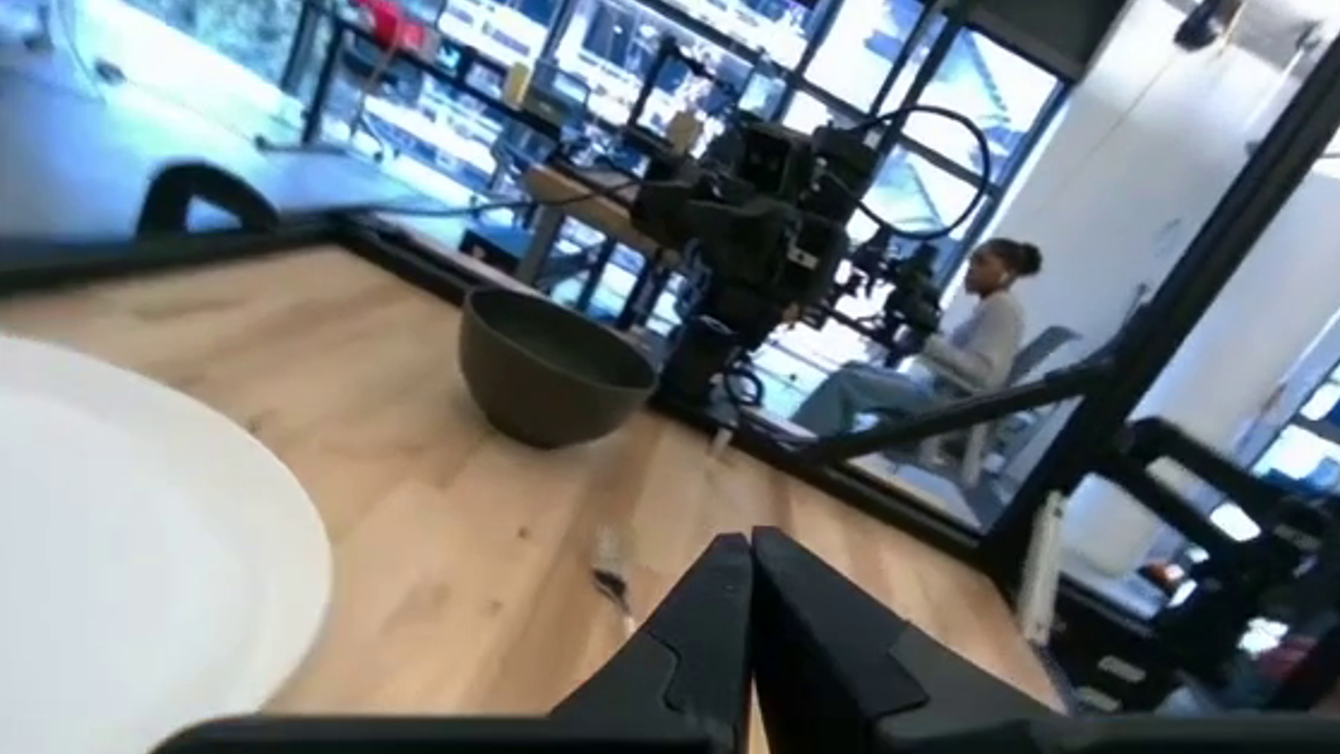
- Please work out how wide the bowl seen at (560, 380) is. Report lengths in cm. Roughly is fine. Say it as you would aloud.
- twelve centimetres
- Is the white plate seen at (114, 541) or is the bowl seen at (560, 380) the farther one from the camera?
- the bowl
